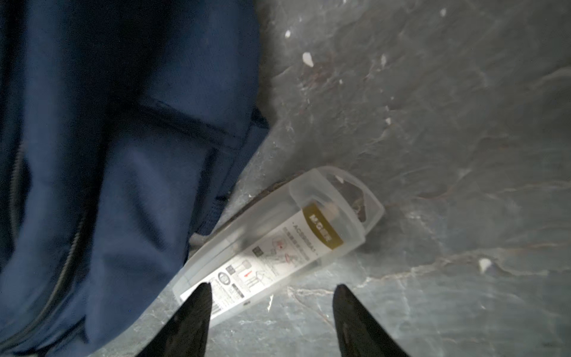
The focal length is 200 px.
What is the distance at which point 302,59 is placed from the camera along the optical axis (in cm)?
9.7

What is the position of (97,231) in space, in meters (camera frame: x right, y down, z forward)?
(-0.066, 0.019, 0.075)

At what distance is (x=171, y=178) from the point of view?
0.078 metres

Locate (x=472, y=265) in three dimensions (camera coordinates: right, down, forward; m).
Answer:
(0.098, 0.040, 0.099)

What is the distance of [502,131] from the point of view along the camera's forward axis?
0.084 m

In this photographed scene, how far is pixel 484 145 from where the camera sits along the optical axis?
0.283ft

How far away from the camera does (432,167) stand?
9.3cm

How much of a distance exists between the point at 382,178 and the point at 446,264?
53 mm

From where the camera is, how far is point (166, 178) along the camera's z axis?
0.078 meters

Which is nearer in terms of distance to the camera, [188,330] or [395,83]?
[188,330]

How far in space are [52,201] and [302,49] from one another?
112mm

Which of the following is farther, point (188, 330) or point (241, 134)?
point (241, 134)

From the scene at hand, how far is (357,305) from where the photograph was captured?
0.075m

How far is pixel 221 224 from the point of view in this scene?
0.133 meters

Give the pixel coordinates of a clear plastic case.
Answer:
(278, 244)

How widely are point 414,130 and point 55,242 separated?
0.152m

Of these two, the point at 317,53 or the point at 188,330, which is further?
the point at 317,53

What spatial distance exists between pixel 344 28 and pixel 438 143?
0.065m
